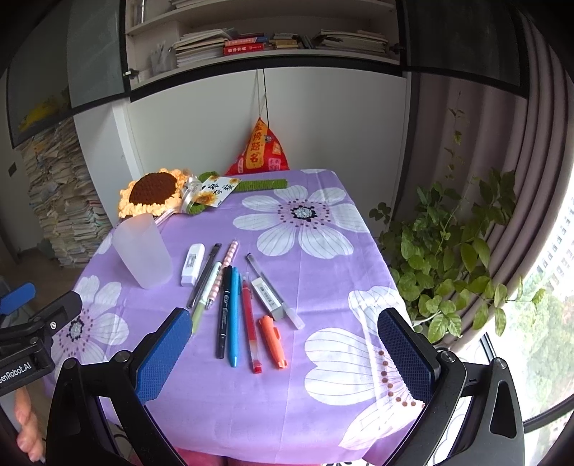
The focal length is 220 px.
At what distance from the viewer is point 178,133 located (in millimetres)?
649

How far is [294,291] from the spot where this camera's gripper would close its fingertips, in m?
0.156

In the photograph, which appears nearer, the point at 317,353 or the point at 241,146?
the point at 317,353

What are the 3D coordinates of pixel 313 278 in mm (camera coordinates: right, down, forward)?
(38, 46, 298)

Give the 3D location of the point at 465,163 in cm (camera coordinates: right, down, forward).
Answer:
(55.6, -25.0, 48.0)

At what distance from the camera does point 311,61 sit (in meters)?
0.542

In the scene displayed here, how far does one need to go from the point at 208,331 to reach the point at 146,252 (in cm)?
13.8

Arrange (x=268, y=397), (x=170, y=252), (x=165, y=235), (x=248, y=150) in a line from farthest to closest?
(x=248, y=150) → (x=165, y=235) → (x=170, y=252) → (x=268, y=397)

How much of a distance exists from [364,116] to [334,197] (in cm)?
44.9

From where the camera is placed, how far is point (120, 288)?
292mm

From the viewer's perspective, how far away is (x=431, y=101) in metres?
0.545

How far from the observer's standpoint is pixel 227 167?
0.760 meters

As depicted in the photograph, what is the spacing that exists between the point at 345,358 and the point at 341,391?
38 mm

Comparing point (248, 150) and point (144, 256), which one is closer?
point (144, 256)

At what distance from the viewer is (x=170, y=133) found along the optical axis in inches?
25.37

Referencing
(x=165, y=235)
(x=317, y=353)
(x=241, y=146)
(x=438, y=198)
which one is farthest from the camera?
(x=241, y=146)

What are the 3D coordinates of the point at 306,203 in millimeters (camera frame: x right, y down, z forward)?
(43, -86, 449)

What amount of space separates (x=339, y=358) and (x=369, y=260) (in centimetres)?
16.1

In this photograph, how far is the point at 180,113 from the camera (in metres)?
0.603

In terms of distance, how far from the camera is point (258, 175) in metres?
0.561

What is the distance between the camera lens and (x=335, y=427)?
152 mm

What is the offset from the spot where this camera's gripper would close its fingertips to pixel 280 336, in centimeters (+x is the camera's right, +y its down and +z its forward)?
(-0.7, 6.7, 10.7)

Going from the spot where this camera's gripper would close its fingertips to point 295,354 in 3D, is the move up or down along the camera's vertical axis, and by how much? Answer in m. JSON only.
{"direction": "down", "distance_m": 0.082}

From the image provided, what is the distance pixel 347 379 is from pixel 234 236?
0.941 feet

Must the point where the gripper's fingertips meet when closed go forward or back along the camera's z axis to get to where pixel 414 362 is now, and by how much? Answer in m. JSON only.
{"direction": "back", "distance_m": 0.062}

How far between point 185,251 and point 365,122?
2.370 ft

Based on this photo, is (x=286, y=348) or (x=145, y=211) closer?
(x=286, y=348)
